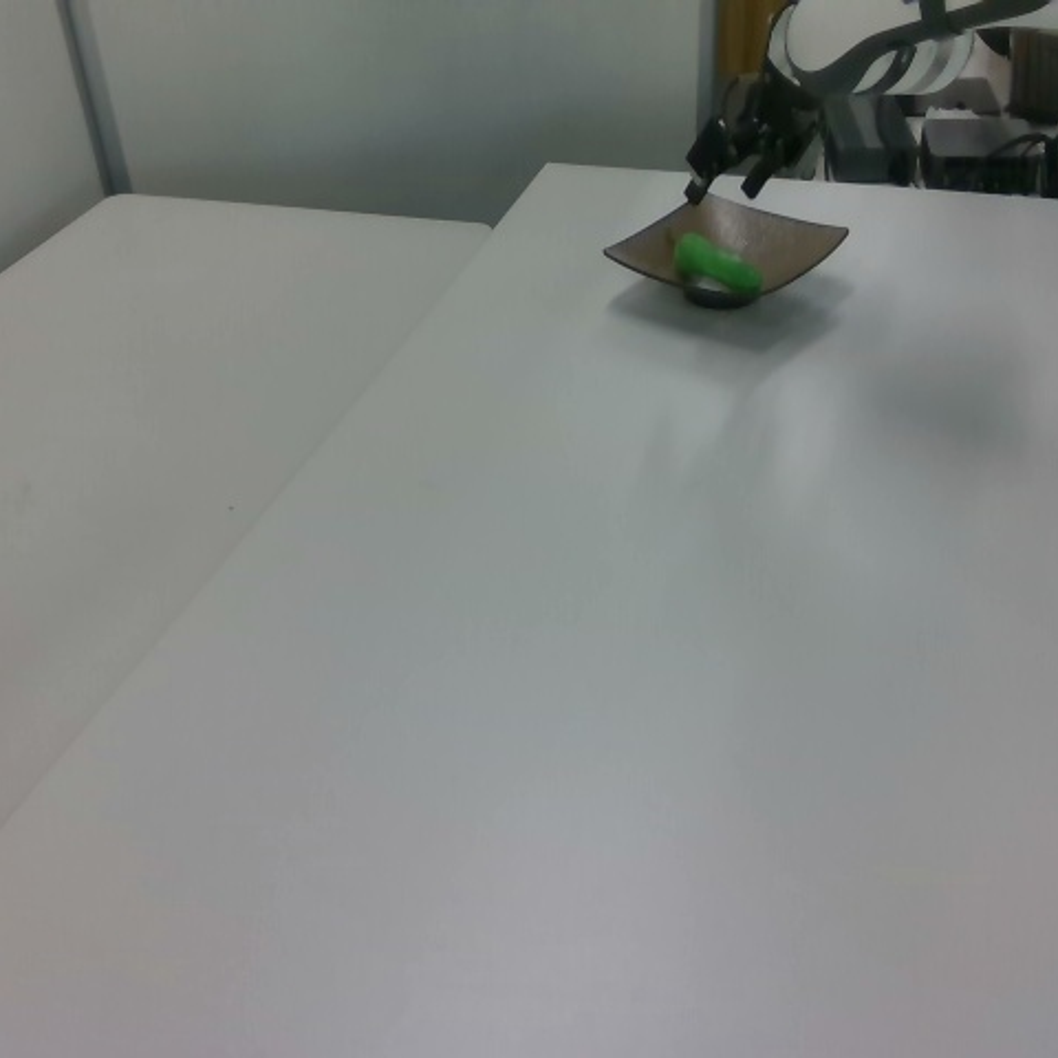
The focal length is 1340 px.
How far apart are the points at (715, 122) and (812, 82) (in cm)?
19.1
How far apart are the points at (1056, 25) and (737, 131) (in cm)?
37.7
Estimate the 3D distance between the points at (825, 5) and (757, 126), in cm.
22.9
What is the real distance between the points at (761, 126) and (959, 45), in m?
0.228
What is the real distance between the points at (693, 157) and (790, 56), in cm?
22.1
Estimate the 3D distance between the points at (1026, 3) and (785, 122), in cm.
34.1
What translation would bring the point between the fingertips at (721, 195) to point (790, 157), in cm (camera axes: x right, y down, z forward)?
7.1, -3.7, -1.6
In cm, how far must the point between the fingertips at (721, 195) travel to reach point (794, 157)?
8.6
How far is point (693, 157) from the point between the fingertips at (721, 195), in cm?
8.7
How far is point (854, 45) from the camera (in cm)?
114.4
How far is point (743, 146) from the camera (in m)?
1.400
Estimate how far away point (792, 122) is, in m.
1.359
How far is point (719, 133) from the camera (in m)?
1.369
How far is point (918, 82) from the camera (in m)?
1.215
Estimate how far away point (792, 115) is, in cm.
135.3
